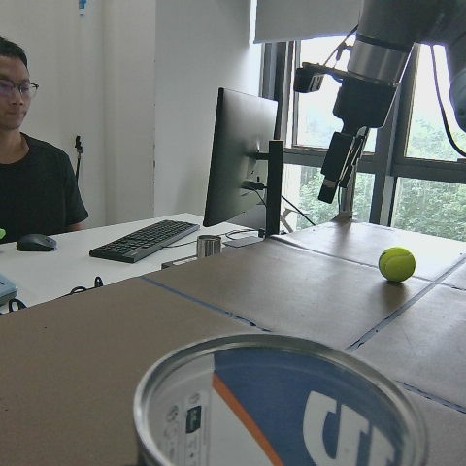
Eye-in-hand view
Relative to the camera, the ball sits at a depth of 0.83 meters.
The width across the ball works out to 0.06 meters.
